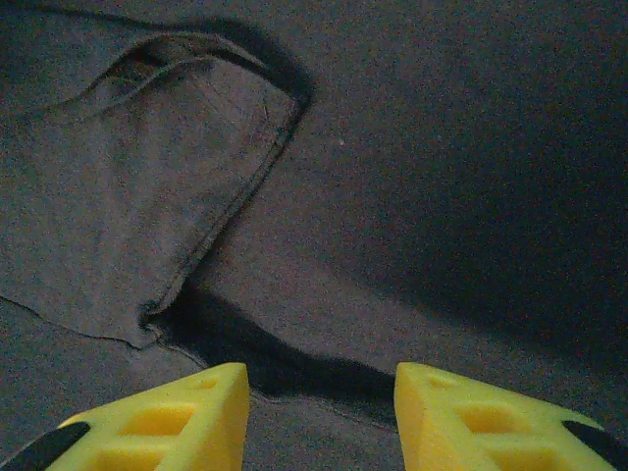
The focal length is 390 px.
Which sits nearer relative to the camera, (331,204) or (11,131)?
(331,204)

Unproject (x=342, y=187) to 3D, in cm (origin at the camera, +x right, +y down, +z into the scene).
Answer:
(1.0, -2.0, 14.7)

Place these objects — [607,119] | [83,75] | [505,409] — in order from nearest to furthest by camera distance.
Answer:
[505,409], [607,119], [83,75]

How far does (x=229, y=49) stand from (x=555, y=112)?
12.8 cm

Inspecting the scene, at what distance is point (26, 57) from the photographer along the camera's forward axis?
208 millimetres

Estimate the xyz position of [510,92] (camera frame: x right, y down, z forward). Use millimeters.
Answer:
(65, -49, 127)

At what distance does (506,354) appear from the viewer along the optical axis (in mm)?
126

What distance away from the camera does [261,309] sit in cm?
15.7

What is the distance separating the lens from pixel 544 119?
0.12 meters

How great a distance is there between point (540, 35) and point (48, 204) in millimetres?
234

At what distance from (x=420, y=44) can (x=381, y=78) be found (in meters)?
0.02

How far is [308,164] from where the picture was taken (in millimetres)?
152

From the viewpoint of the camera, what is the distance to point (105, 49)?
187 mm

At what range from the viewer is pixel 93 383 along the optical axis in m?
0.18

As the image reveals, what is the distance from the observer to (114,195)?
0.611ft

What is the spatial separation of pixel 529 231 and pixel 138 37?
184 millimetres

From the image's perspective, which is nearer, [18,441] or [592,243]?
[592,243]
